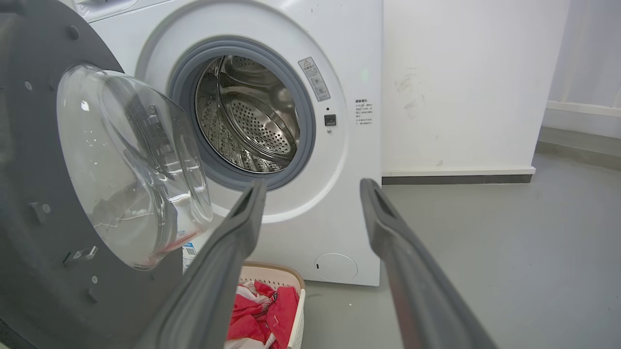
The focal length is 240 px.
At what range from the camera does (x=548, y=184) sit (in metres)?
0.982

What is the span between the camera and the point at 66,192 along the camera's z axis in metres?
0.196

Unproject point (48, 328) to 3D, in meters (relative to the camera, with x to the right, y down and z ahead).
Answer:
(-0.187, 0.114, 0.159)

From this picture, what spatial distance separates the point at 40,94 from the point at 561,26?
1293 mm

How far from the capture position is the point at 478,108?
0.926 m

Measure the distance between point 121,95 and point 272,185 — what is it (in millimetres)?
334

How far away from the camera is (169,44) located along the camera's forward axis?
475 mm

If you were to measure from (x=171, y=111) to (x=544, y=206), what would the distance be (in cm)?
123.2

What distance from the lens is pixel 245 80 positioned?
859 millimetres

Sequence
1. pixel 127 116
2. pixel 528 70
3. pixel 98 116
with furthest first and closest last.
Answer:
pixel 528 70 > pixel 127 116 > pixel 98 116

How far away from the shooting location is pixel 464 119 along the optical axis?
3.128 feet

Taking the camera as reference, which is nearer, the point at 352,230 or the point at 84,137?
the point at 84,137

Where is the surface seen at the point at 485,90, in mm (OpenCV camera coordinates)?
(674, -306, 893)

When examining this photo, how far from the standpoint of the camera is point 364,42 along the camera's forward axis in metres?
0.388

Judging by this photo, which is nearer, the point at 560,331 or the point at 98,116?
the point at 98,116

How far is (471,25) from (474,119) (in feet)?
1.126

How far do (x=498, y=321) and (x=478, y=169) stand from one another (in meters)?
0.675

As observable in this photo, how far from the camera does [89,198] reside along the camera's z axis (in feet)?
0.739

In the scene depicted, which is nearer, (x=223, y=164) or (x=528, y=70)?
(x=223, y=164)

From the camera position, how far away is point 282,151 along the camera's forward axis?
0.946 metres

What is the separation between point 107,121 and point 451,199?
1.104 metres

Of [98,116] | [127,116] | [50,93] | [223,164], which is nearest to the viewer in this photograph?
[50,93]

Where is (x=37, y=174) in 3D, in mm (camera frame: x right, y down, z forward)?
(-207, 3, 174)
